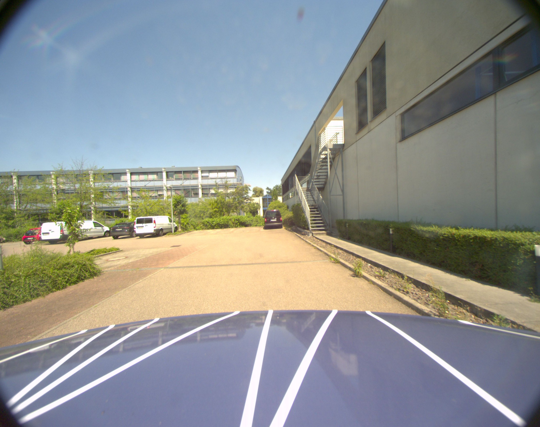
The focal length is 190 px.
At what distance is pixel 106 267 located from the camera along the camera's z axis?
7246 millimetres

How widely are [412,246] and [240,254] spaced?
5979 mm

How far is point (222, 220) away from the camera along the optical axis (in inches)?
856

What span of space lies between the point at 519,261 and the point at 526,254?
13 centimetres

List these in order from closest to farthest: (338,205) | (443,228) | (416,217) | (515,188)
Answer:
(515,188)
(443,228)
(416,217)
(338,205)

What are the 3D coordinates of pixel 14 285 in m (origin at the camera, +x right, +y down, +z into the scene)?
(-5.36, 1.45, 3.95)

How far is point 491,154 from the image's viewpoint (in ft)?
13.2

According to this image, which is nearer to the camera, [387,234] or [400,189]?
[387,234]

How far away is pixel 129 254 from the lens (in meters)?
10.1

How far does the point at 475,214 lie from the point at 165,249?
42.2ft

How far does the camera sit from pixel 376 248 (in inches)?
248

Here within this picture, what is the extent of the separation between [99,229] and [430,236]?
84.6ft

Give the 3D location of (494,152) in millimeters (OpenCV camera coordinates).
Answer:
(4691, -1324, 3977)

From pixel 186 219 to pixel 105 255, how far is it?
45.9ft

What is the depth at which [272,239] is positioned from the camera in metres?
12.4

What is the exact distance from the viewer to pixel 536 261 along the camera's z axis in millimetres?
2647

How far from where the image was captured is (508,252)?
2881 mm

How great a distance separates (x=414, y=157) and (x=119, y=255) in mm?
13644

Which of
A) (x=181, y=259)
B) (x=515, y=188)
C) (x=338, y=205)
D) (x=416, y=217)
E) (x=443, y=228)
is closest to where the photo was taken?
(x=515, y=188)

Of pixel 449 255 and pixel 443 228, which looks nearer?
pixel 449 255

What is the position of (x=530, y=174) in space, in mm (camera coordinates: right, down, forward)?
(4724, -753, 3460)

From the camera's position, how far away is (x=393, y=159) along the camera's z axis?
276 inches
